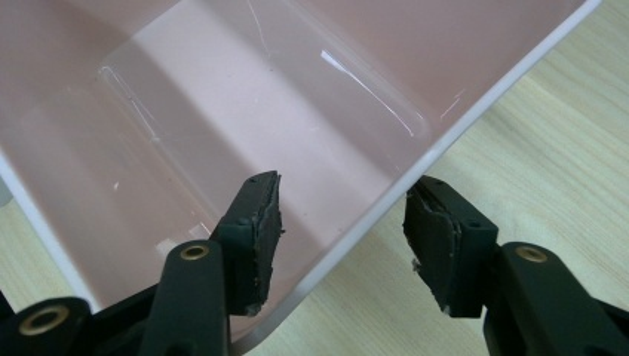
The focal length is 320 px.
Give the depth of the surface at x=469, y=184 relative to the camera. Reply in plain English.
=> Measured from the camera, the surface at x=469, y=184 is 19.8 cm away.
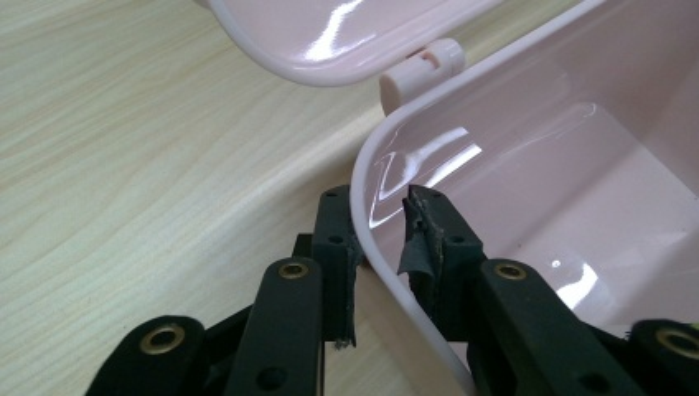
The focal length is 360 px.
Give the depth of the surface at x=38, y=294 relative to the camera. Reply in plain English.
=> Measured from the camera, the surface at x=38, y=294 is 18.3 cm away.
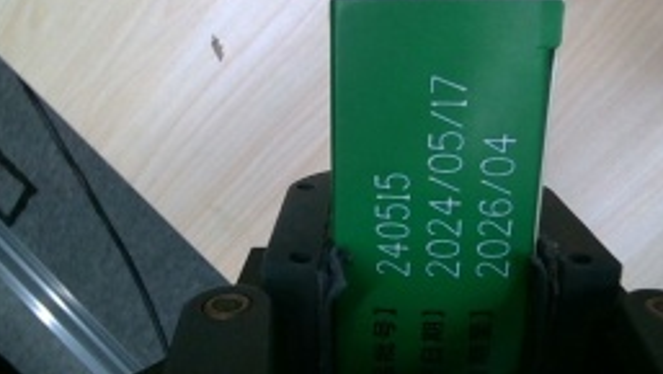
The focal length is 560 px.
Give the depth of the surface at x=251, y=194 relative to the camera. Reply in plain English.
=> Measured from the camera, the surface at x=251, y=194 is 37.3 cm away.
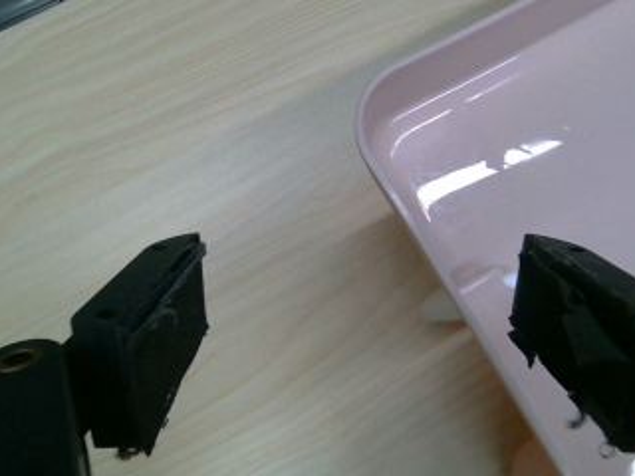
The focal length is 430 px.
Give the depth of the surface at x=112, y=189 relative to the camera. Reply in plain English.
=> Measured from the camera, the surface at x=112, y=189 is 24.2 cm away.
